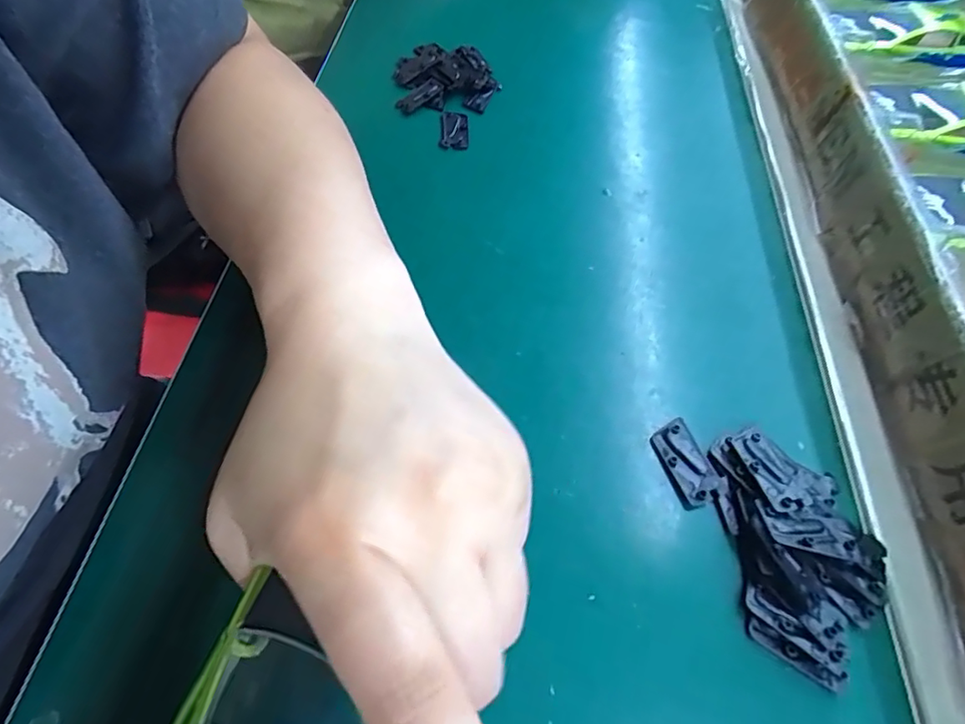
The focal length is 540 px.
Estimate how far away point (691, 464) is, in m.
0.22
